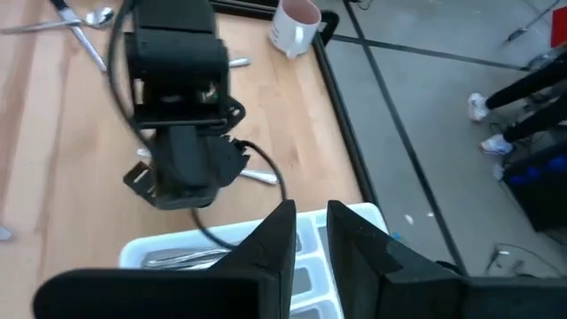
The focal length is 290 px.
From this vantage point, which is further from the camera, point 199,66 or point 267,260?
point 199,66

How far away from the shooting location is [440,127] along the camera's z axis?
217.3 cm

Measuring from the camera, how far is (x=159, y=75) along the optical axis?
0.746ft

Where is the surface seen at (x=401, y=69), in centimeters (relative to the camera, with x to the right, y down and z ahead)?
(98.0, -77.1, 236.5)

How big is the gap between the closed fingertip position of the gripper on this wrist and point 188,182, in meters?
0.170

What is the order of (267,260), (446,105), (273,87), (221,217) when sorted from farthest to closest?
(446,105) > (273,87) > (221,217) > (267,260)

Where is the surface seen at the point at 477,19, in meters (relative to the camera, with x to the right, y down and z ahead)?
(2.289, -1.679, 3.341)

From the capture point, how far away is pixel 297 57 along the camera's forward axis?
2.214ft

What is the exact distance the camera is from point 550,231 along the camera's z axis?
6.452ft

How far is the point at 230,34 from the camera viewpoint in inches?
25.07

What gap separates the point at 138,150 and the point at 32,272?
199 millimetres

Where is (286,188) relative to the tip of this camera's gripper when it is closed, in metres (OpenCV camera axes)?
(-0.005, 0.026, 0.392)

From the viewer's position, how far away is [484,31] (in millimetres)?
3236

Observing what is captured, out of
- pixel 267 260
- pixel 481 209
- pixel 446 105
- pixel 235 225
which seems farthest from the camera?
pixel 446 105

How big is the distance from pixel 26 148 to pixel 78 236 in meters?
0.150

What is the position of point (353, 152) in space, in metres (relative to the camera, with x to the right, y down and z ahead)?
(0.141, -0.020, 0.574)

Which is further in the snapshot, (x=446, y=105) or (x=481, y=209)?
(x=446, y=105)

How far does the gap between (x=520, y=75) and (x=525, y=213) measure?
1861mm

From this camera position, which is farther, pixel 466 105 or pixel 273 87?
pixel 466 105

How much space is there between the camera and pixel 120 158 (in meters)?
0.432

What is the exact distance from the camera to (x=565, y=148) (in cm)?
180.2

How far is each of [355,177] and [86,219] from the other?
1.463 ft

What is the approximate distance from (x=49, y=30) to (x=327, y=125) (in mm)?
531

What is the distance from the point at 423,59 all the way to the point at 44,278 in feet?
9.510

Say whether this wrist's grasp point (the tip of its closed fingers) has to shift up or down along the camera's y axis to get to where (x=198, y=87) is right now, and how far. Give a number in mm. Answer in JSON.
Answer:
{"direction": "up", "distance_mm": 85}

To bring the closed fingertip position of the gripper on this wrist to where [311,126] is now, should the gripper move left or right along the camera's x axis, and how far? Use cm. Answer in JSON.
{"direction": "right", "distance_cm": 4.7}

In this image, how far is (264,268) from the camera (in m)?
0.059
